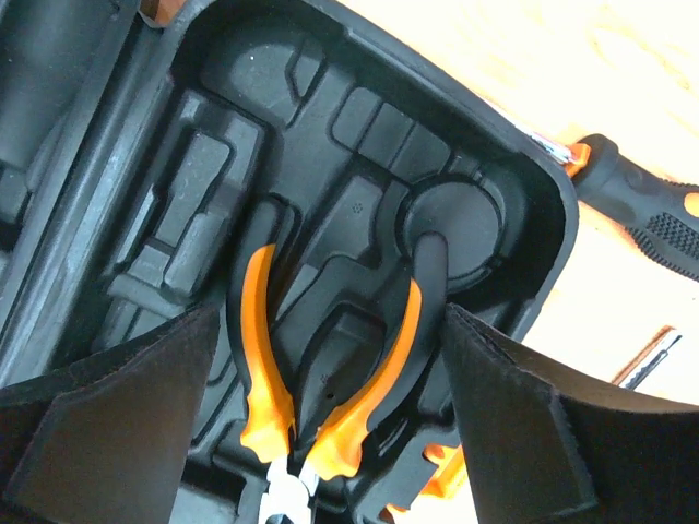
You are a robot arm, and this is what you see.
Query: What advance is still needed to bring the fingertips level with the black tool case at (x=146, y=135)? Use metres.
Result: 0.025 m
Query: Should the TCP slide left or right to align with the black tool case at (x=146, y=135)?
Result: left
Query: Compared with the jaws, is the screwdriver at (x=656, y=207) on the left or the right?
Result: right
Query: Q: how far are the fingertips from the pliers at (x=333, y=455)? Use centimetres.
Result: 4.9 cm
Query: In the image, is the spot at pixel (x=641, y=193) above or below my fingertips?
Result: above
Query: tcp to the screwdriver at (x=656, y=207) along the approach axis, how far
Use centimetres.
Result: 3.0 cm
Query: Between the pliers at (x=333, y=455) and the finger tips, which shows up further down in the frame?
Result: the pliers at (x=333, y=455)
